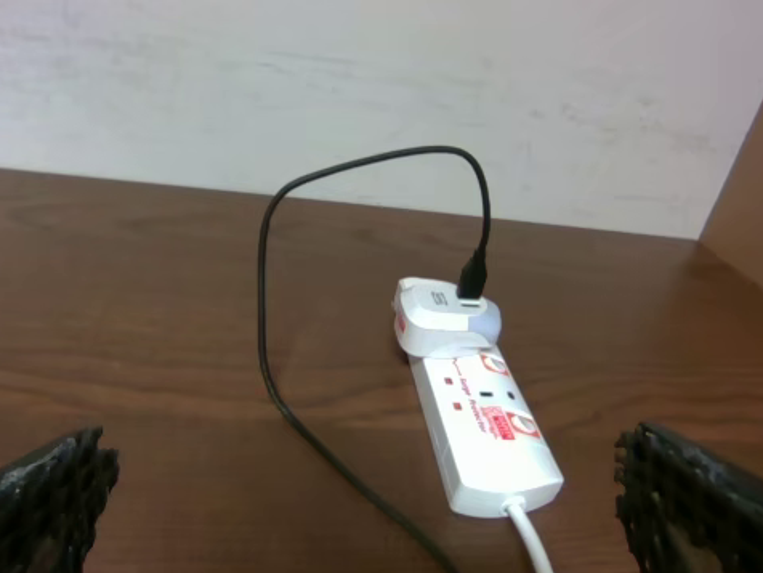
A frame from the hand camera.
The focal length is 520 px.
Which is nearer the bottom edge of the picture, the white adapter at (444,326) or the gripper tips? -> the gripper tips
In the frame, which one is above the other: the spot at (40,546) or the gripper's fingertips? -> the gripper's fingertips
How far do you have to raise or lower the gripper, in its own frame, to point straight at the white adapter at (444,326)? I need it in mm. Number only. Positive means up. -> -101
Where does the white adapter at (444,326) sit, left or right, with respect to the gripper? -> right
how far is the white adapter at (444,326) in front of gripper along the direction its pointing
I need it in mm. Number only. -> 240
